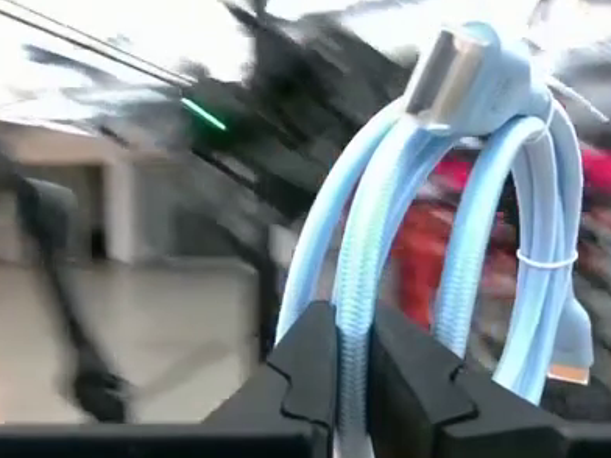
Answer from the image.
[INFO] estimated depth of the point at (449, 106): 9.8 centimetres
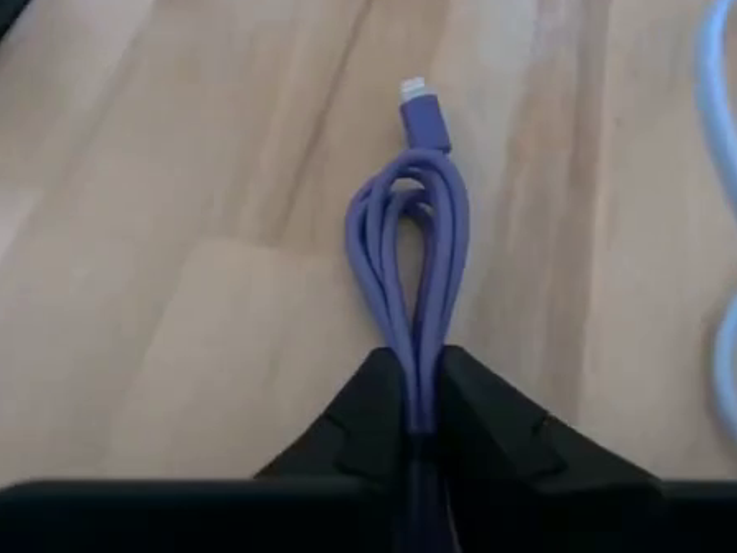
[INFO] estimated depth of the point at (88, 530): 3.4 centimetres
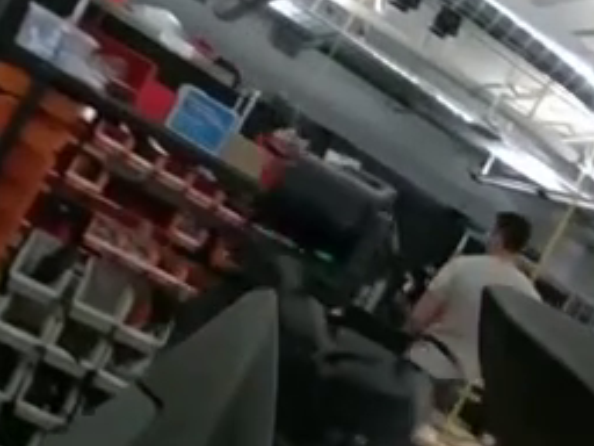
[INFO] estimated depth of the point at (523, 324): 9.0 centimetres
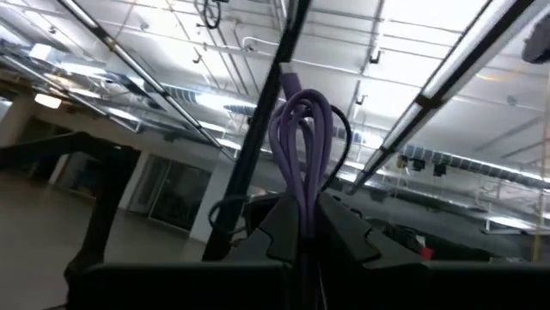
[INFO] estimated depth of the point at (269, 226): 7.4 centimetres
